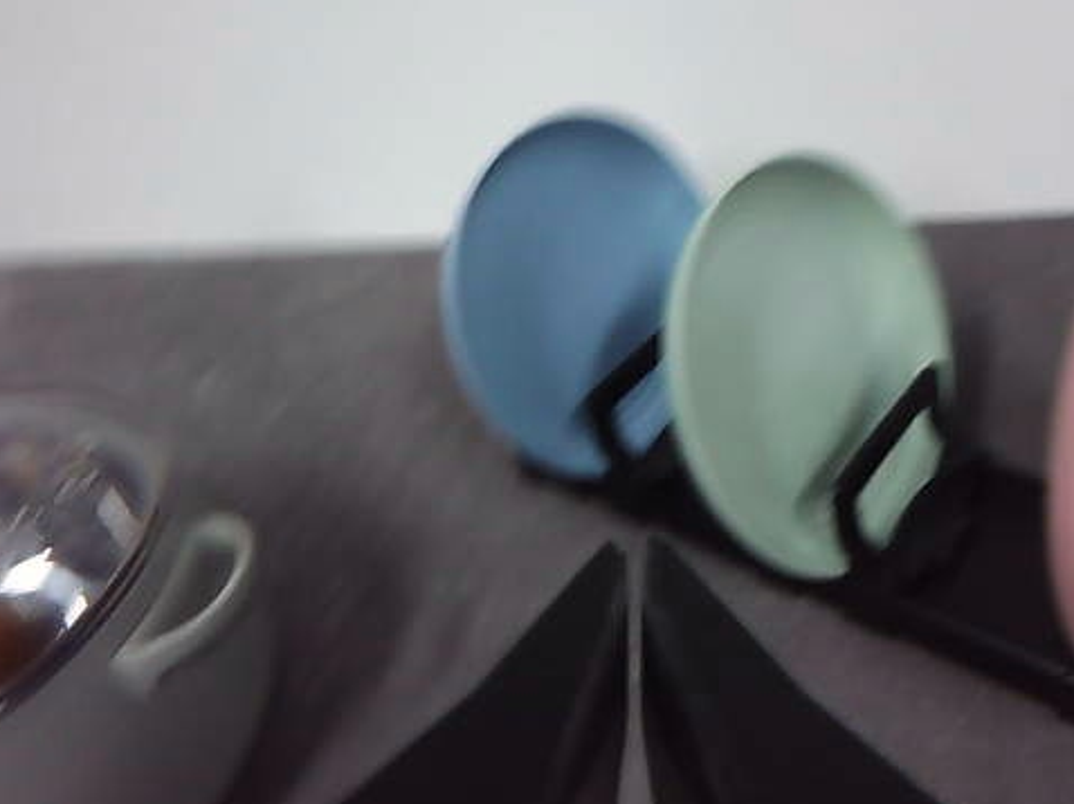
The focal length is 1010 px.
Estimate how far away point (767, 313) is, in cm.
48.3
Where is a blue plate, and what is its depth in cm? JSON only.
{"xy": [578, 216], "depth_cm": 57.0}
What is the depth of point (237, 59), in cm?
82.8
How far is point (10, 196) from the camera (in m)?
0.979
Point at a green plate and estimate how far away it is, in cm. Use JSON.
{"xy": [807, 311], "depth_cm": 50.3}
